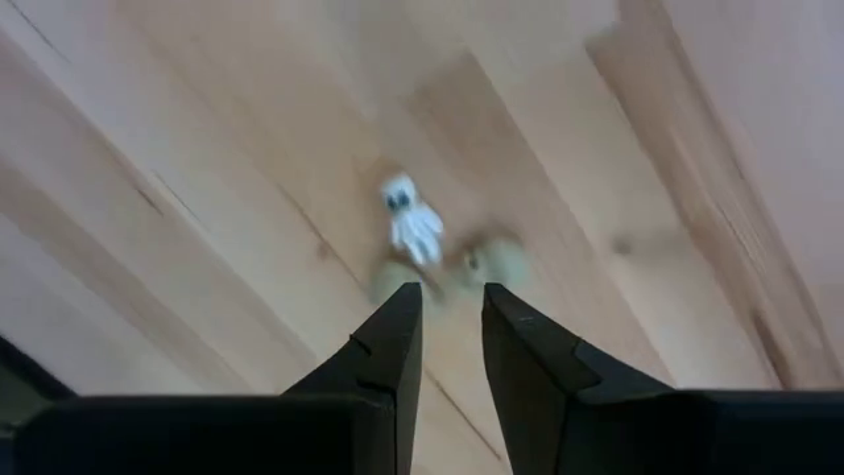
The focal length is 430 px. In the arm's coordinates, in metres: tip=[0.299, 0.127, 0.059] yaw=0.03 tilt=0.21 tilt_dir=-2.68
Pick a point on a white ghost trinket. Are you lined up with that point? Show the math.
White ghost trinket: pixel (412, 226)
Where the gripper would land: (480, 212)
Offset right in the picture ≈ -0.024 m
Offset up in the picture ≈ -0.001 m
Picture right, in the arm's axes = (cos(yaw), sin(yaw)) = (cos(0.03), sin(0.03)) = (1.000, 0.030)
Picture up, in the arm's axes = (-sin(yaw), cos(yaw)) = (-0.030, 1.000)
Move = offset right * picture right + offset up * picture up = -0.024 * (1.000, 0.030) + (-0.001) * (-0.030, 1.000) = (-0.024, -0.002) m
Target = tip + move = (0.299, 0.127) + (-0.024, -0.002) = (0.275, 0.125) m
Length of the move = sqrt((-0.024)^2 + (-0.002)^2) = 0.024 m
Lined up (within 0.02 m)? 0.024 >= 0.02, so no
